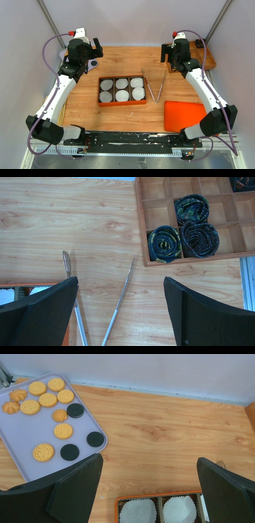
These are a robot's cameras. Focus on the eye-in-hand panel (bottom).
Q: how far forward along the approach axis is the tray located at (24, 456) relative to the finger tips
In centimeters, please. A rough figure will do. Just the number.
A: 15
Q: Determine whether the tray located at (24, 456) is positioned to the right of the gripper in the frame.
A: no
